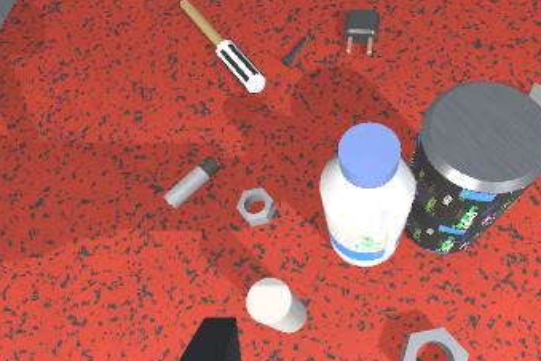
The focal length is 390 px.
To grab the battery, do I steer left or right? left
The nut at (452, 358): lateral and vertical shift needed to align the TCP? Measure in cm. right: 6, then down: 11
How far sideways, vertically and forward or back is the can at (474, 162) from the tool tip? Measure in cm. right: 5, then up: 3, then forward: 9
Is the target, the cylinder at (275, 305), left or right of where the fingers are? left
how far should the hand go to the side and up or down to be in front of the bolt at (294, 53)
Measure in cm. left: 5, then up: 8
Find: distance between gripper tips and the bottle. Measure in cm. 9
